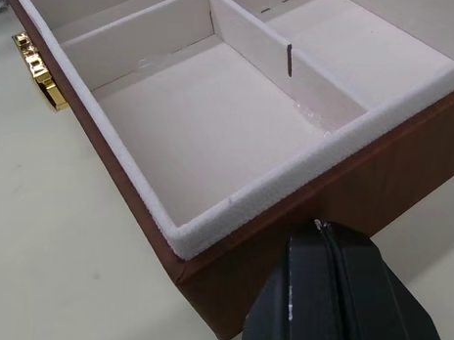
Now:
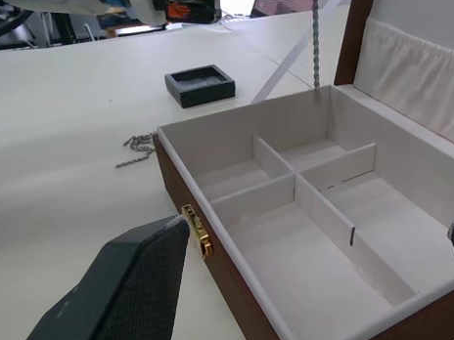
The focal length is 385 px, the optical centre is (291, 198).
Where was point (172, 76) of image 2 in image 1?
out of view
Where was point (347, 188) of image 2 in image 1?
[289, 8]
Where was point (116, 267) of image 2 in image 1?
on the gripper
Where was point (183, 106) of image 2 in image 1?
out of view
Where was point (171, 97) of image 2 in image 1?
out of view
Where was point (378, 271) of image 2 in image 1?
[328, 104]
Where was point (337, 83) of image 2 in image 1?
out of view
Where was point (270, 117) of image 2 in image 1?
out of view
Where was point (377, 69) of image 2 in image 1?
out of view
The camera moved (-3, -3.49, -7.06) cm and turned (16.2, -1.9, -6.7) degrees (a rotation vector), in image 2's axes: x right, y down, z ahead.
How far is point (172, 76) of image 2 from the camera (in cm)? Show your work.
Same point in image 1: out of view, so can't triangulate
Estimated depth ~ 48.0 cm
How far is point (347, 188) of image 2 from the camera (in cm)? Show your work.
Same point in image 1: (289, 8)
Lens distortion: small
Without the rotation = (289, 8) rotated by (-16.2, 1.9, 6.7) degrees = (316, 131)
Shift in y = 131 - 188 = -57 px
Pixels from centre = 131 - 198 = -67 px
Depth = (focal length * move down - pixels from centre * move ahead) / shift = (385 * (-3.49) - (-67) * (-7.06)) / (-57) = (-1343.65 - 473.02) / (-57) = -1816.67 / (-57) = 31.9 cm
